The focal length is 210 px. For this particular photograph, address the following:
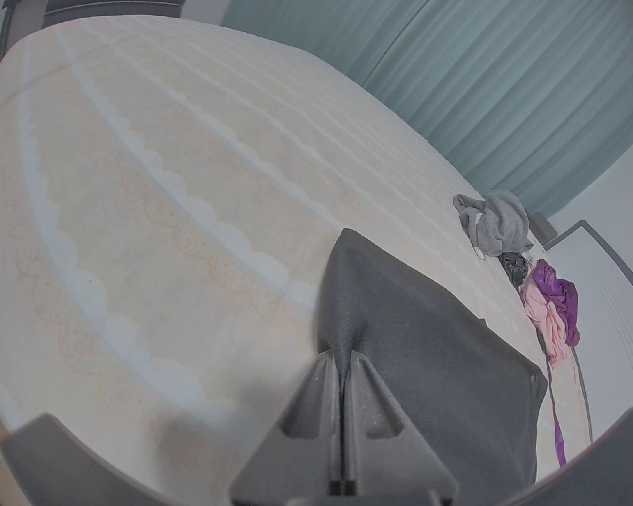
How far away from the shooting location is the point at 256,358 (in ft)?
0.313

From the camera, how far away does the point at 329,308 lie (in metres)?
0.120

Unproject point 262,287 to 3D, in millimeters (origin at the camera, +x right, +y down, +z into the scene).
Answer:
(-30, 19, 118)

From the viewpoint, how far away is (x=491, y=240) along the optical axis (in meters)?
0.314

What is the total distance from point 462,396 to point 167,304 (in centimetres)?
20.3

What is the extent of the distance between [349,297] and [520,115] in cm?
169.4

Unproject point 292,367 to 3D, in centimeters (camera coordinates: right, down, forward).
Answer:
(-1.3, 5.7, 10.0)

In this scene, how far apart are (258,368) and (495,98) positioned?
171.3 cm

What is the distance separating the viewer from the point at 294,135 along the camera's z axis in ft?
0.766

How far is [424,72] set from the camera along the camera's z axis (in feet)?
3.269

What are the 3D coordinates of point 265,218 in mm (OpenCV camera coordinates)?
(-35, -24, 147)

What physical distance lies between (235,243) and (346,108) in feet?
1.545

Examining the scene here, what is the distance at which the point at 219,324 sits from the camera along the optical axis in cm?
9.6

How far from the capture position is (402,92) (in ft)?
3.735

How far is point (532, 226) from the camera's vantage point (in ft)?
3.390

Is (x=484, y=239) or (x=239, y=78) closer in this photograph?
(x=239, y=78)

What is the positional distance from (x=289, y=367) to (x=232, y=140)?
187 millimetres

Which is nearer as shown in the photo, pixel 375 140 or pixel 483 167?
pixel 375 140

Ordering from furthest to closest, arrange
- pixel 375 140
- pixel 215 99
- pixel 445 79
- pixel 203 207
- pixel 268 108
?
pixel 445 79
pixel 375 140
pixel 268 108
pixel 215 99
pixel 203 207

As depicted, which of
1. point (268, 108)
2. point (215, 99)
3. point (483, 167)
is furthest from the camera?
point (483, 167)

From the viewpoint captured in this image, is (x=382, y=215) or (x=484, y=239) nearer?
(x=382, y=215)

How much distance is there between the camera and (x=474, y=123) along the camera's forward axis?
1.016 metres

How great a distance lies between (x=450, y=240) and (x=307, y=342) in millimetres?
287
